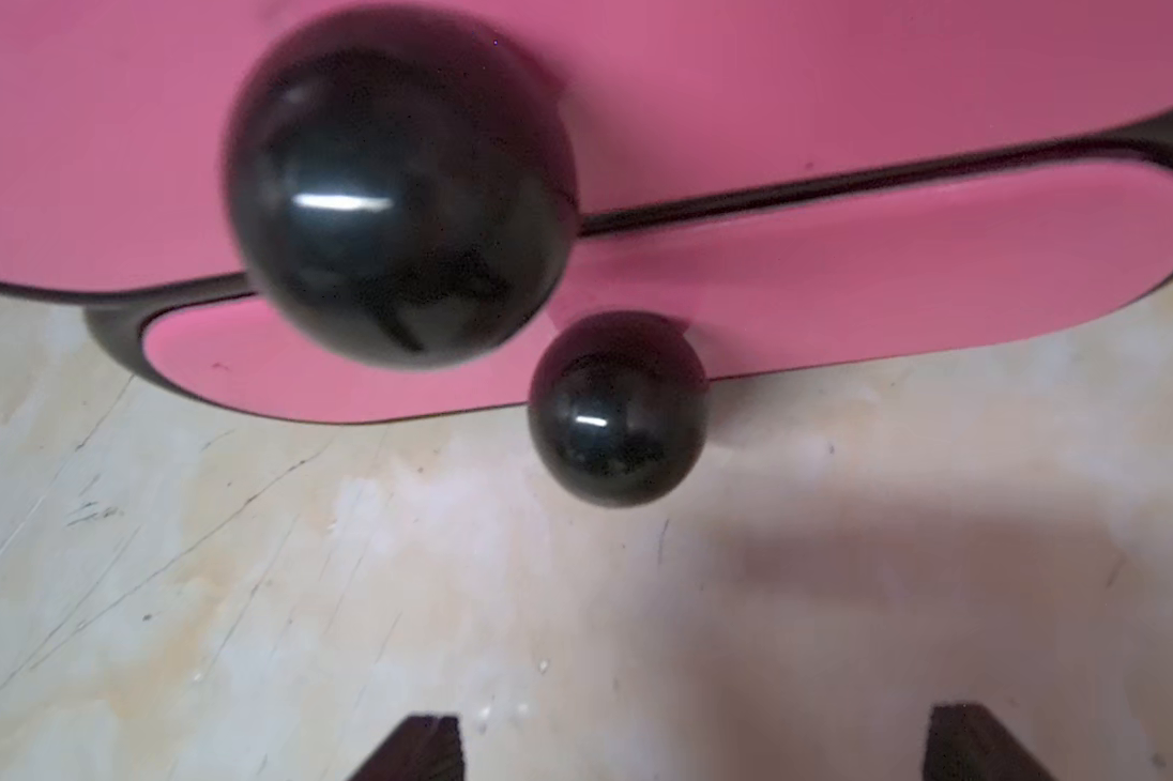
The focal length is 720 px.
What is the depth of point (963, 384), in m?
0.147
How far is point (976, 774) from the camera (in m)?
0.087
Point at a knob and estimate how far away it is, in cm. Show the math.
Location: (401, 188)
Opposite edges: (238, 243), (558, 137)
Apparent span = sqrt((558 - 238)^2 + (243 - 137)^2) = 337 px
Real span ≈ 3.0 cm
Distance from the camera = focal length * real span / apparent span = 720 * 3.0 / 337 = 6.4 cm
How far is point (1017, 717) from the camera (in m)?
0.124
